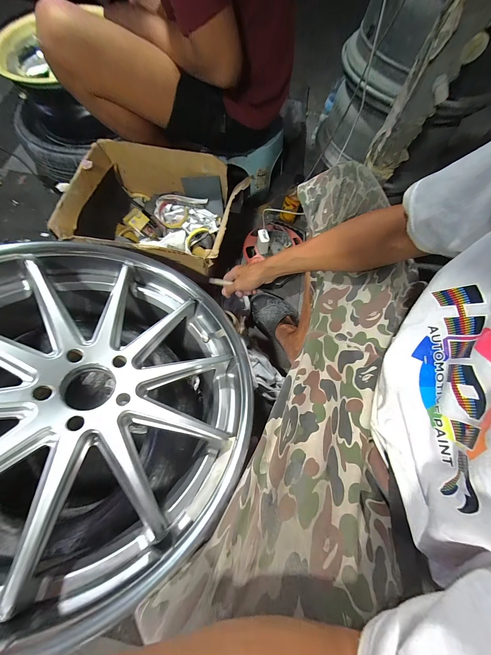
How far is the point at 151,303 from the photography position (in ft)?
1.74

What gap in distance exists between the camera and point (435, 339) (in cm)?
28.1

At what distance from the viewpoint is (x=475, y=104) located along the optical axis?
1.770 ft

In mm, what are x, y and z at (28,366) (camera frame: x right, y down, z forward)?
(-320, 57, 342)

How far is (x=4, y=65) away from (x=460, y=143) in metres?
1.72

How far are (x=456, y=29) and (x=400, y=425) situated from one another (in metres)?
0.56

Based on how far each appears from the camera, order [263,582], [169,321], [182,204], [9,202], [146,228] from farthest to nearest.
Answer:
1. [9,202]
2. [146,228]
3. [182,204]
4. [169,321]
5. [263,582]

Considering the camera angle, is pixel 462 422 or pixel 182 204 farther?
pixel 182 204

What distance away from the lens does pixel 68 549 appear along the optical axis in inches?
16.65

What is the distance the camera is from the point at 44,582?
0.891ft

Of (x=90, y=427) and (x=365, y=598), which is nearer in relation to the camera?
(x=365, y=598)

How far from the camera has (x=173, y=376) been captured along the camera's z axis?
1.376 feet

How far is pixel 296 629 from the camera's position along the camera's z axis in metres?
0.18

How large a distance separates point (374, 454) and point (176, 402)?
388 mm

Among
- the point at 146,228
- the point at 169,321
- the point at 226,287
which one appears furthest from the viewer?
the point at 146,228

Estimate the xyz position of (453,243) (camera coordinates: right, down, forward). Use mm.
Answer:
(228, -92, 253)

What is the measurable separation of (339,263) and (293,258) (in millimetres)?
83

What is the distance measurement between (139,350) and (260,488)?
0.29 meters

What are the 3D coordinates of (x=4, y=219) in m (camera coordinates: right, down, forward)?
(-0.878, -0.392, 0.841)

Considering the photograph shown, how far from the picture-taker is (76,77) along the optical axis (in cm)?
47.9

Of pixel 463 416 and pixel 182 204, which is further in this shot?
pixel 182 204

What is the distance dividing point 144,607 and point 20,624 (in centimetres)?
12.7

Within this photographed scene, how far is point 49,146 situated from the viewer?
0.76 m
